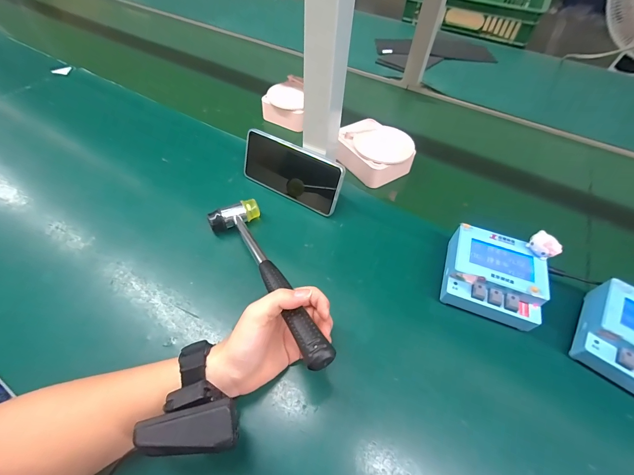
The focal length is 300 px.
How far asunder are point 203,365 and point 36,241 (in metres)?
0.332

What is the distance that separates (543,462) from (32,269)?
0.601m

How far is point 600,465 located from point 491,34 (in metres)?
1.238

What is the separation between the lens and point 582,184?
54.8 cm

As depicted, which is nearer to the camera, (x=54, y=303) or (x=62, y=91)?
(x=54, y=303)

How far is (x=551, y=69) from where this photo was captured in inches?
33.78

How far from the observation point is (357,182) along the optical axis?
1.651ft

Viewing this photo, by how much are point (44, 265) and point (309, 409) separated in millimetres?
376

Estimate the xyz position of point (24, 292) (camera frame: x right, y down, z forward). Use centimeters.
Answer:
(-35.8, 6.7, 36.2)

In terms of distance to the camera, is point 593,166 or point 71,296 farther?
point 593,166

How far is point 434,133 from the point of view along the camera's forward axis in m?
0.747

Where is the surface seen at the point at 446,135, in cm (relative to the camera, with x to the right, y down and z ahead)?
(32.1, -25.3, 73.6)

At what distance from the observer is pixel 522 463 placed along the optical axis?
26.9 cm

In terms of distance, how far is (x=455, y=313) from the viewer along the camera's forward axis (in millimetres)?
358

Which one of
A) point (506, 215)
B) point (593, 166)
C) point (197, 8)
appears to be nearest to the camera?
point (506, 215)

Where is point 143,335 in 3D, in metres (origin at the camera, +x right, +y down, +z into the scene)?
(-0.193, 0.109, 0.329)

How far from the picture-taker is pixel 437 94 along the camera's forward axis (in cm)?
71.0

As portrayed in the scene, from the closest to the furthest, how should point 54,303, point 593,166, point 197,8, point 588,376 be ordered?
1. point 588,376
2. point 54,303
3. point 593,166
4. point 197,8

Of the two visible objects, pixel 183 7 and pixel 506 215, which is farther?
pixel 183 7

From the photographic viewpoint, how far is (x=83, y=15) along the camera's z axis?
1.379m

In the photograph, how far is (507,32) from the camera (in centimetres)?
100.4

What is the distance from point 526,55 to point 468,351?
3.305 ft

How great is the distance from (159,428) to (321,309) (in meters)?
0.153
